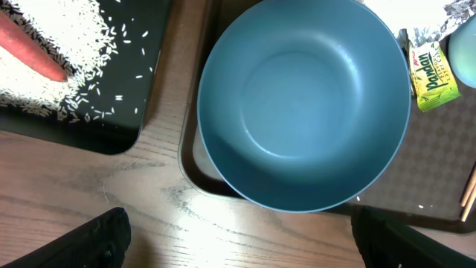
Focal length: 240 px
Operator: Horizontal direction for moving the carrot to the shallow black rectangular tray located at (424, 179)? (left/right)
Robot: Right
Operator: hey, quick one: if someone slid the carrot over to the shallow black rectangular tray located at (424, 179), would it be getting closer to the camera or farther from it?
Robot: Farther
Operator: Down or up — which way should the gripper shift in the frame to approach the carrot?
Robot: Up
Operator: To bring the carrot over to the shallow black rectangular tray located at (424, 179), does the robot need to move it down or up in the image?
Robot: Down
